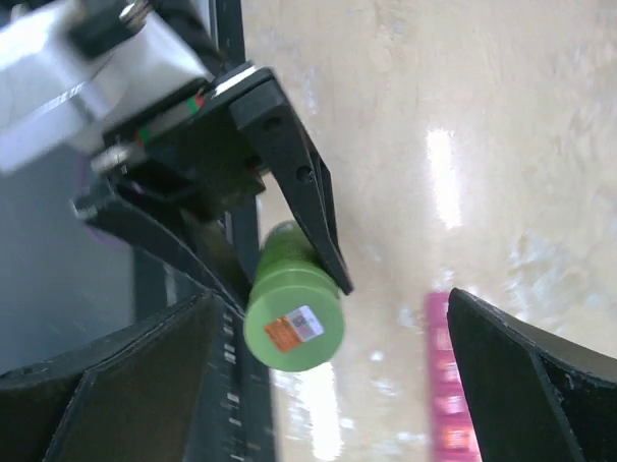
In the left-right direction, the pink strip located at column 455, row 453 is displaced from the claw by 107 mm right.
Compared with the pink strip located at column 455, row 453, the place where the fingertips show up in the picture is higher.
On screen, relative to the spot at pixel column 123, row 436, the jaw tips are higher.
